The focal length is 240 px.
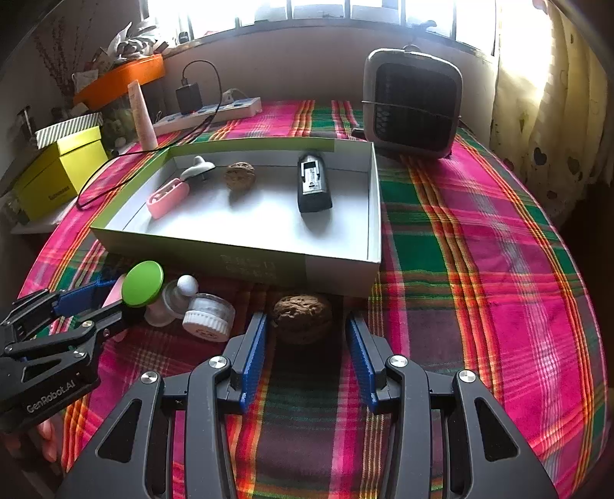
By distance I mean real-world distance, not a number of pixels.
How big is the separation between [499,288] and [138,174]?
1.158ft

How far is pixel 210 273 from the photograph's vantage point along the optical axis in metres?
0.151

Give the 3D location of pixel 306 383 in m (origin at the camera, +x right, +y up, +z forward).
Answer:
(0.001, -0.065, 0.109)

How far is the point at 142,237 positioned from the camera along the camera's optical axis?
13.5 cm

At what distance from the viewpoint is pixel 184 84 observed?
0.353 m

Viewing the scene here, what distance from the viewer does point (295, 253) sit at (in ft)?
0.379

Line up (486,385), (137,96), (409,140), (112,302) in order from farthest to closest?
1. (137,96)
2. (409,140)
3. (112,302)
4. (486,385)

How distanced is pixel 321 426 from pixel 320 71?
637 mm

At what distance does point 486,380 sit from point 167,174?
0.360 m

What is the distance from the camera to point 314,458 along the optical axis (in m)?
0.083

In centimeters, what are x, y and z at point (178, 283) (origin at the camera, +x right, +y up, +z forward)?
(-6.9, -1.4, 11.6)

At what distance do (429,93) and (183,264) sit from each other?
28.8cm

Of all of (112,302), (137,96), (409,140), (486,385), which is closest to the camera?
(486,385)

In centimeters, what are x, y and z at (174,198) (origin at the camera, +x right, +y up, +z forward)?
(-13.0, 5.8, 20.4)

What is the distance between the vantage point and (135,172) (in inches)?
11.26

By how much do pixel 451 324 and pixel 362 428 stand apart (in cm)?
8.1

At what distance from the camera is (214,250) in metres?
0.127

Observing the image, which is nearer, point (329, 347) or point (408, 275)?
point (329, 347)

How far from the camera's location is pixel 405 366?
0.242ft

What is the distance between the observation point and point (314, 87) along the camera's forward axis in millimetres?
476

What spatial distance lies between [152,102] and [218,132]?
1.245 feet

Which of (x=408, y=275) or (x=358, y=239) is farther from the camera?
(x=358, y=239)
